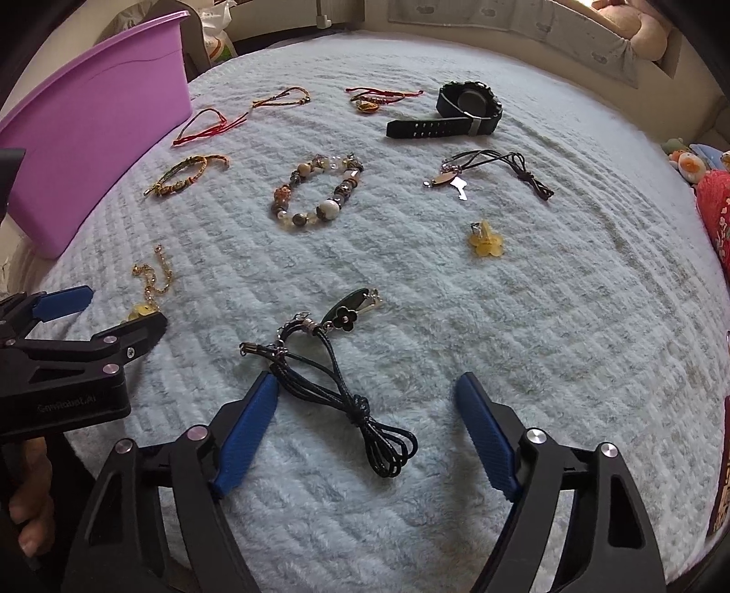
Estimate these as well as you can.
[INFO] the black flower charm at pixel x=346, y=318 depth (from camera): 12.4 centimeters
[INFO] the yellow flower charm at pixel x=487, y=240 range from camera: 14.7 centimeters
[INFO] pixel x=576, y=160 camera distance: 21.9 centimeters
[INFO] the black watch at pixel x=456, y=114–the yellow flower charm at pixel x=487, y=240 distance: 15.9 centimeters
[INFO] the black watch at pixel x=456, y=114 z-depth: 20.9 centimeters
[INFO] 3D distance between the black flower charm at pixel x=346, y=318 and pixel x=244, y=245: 7.8 centimeters
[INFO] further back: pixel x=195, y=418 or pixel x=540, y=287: Pixel x=540, y=287
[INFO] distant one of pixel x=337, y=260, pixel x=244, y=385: Pixel x=337, y=260
